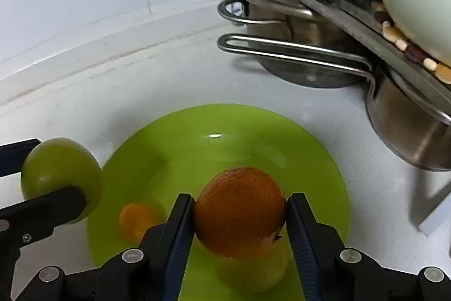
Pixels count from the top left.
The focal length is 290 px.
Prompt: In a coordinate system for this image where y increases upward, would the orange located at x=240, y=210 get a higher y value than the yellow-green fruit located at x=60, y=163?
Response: No.

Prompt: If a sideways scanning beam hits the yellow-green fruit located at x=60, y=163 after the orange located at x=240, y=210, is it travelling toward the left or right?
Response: Left.

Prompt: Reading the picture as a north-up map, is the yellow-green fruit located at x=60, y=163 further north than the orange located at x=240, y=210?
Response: Yes.

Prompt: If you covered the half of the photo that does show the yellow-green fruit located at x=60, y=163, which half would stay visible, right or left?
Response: Right.

